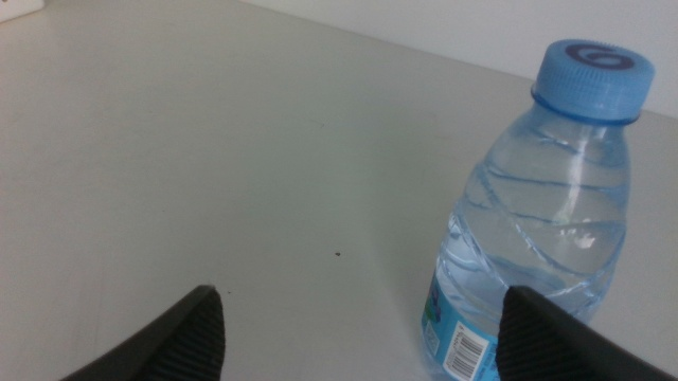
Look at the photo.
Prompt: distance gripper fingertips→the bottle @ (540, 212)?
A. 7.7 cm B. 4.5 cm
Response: A

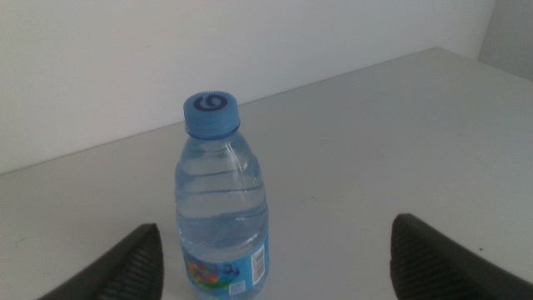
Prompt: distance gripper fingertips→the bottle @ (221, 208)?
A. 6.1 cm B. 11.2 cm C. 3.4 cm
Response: B

